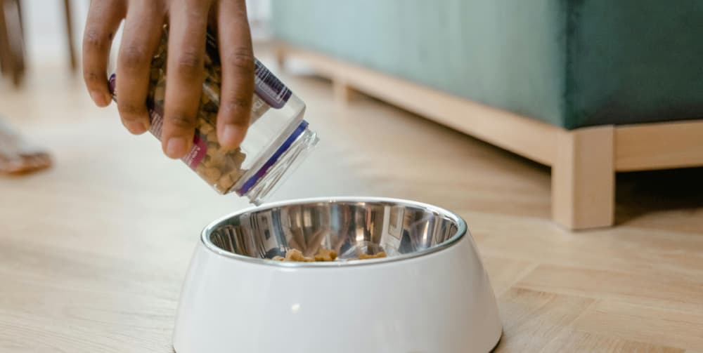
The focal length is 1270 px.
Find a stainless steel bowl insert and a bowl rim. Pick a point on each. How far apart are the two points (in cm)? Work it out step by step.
Stainless steel bowl insert: pixel (334, 231), depth ≈ 85.8 cm
Bowl rim: pixel (337, 264), depth ≈ 69.6 cm
Gap in the image plane ≈ 1.2 cm
Depth gap = 85.8 - 69.6 = 16.2 cm
Total distance = √(gap in the image plane² + depth gap²) = √(1.2² + 16.2²) = 16.2 cm
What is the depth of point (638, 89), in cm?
97.7
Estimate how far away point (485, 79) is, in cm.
113.4
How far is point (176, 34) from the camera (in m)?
0.649
